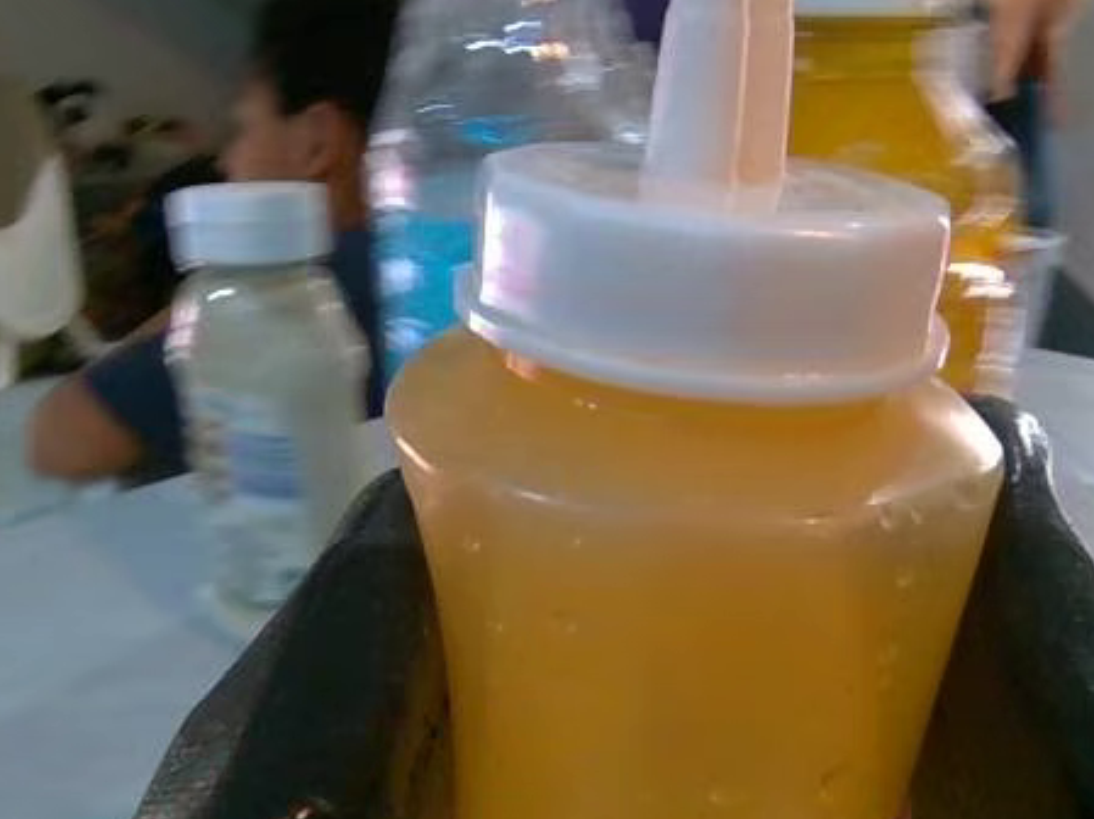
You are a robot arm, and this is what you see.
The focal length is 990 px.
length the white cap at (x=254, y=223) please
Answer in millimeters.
~46 mm.
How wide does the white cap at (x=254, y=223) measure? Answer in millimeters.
~22 mm.
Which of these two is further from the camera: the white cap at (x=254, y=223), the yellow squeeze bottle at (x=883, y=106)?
The white cap.
